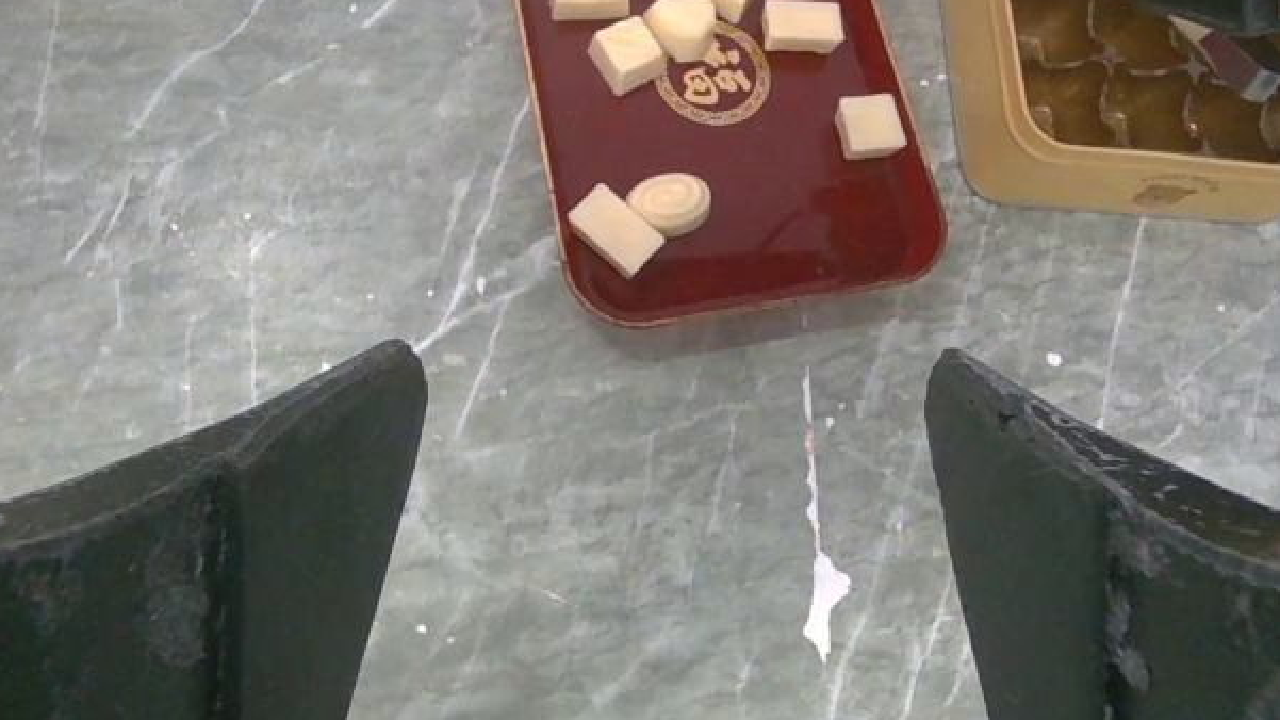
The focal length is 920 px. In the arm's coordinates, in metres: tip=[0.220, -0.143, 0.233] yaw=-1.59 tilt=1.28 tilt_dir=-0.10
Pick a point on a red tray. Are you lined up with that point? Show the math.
Red tray: at (827, 226)
Spot straight below the gripper: (540, 506)
Offset right in the picture ≈ 0.117 m
Offset up in the picture ≈ 0.125 m
Picture right, in the arm's axes = (cos(yaw), sin(yaw)) = (cos(-1.59), sin(-1.59)) = (-0.019, -1.000)
Picture up, in the arm's axes = (-sin(yaw), cos(yaw)) = (1.000, -0.019)
Move = offset right · picture right + offset up · picture up = 0.117 · (-0.019, -1.000) + 0.125 · (1.000, -0.019) = (0.123, -0.119) m
Target = tip + move = (0.220, -0.143) + (0.123, -0.119) = (0.343, -0.262) m
Distance to move = √(0.123² + (-0.119)²) = 0.171 m
Lined up (within 0.02 m)? 0.171 ≥ 0.02, so no
